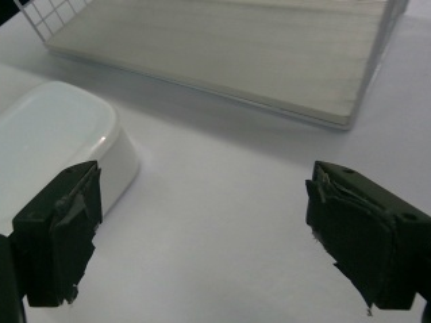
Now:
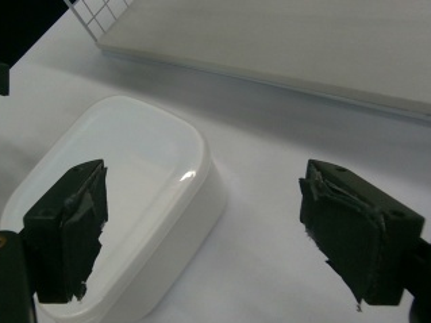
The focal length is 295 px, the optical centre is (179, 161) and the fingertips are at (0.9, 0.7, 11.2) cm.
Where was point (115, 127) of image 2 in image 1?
[48, 106]
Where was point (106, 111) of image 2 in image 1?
[42, 94]
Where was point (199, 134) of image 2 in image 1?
[112, 110]
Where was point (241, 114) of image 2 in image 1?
[158, 106]
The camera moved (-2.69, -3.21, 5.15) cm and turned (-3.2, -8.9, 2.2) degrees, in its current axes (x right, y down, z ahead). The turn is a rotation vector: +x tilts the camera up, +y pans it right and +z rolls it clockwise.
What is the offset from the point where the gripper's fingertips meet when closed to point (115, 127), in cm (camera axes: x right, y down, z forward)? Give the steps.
Match in image 1: (48, 106)
Lens distortion: small
With the camera's turn undone = (48, 106) rotated by (3.2, 8.9, -2.2) degrees = (96, 96)
Parallax in y = 96 - 127 = -31 px
Pixels from centre = 96 - 161 = -65 px
Depth = (focal length × move down - pixels from centre × move ahead) / parallax = (295 × (-3.21) - (-65) × 5.15) / (-31) = (-946.95 - (-334.75)) / (-31) = -612.2 / (-31) = 19.7 cm
Right of the camera = (x - centre x) × depth / focal length = (115 - 179) × 19.7 / 295 = -4.3 cm
Down from the camera = (y - centre y) × depth / focal length = (127 - 161) × 19.7 / 295 = -2.3 cm
Offset = (right, down, depth) - fingertips = (-4.3, -2.3, 19.7) - (0.9, 0.7, 11.2) = (-5.2, -3.0, 8.5) cm
Would the fingertips close on that exact spot? no
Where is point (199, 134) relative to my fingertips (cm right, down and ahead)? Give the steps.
Match in image 1: (112, 110)
Lens distortion: small
With the camera's turn undone = (112, 110) rotated by (3.2, 8.9, -2.2) degrees = (156, 96)
Parallax in x = 156 - 199 = -43 px
Pixels from centre = 156 - 179 = -23 px
Depth = (focal length × move right - pixels from centre × move ahead) / parallax = (295 × (-2.69) - (-23) × 5.15) / (-43) = (-793.55 - (-118.45)) / (-43) = -675.1 / (-43) = 15.7 cm
Right of the camera = (x - centre x) × depth / focal length = (199 - 179) × 15.7 / 295 = 1.1 cm
Down from the camera = (y - centre y) × depth / focal length = (134 - 161) × 15.7 / 295 = -1.4 cm
Offset = (right, down, depth) - fingertips = (1.1, -1.4, 15.7) - (0.9, 0.7, 11.2) = (0.2, -2.1, 4.5) cm
Would the fingertips close on that exact spot? no
